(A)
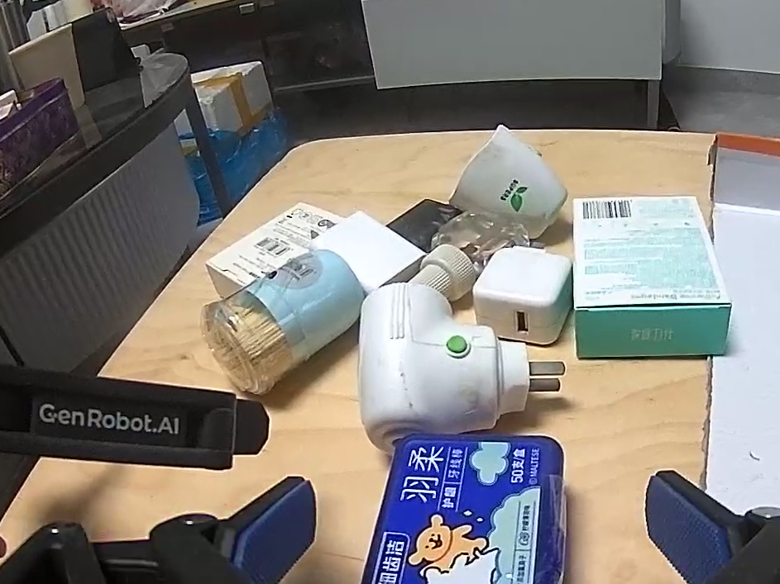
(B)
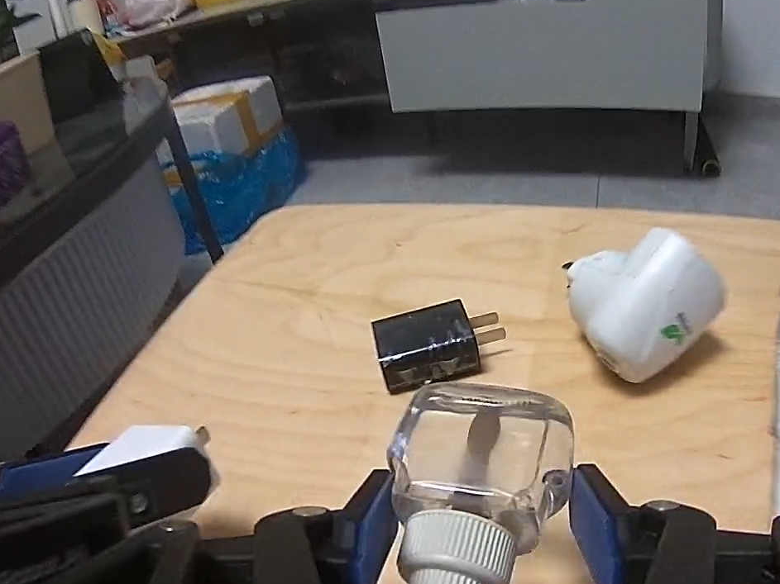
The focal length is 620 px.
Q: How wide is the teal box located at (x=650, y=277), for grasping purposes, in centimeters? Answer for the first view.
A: 6.8
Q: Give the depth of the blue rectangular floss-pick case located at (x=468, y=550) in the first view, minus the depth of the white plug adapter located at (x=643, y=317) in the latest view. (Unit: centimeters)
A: -7.1
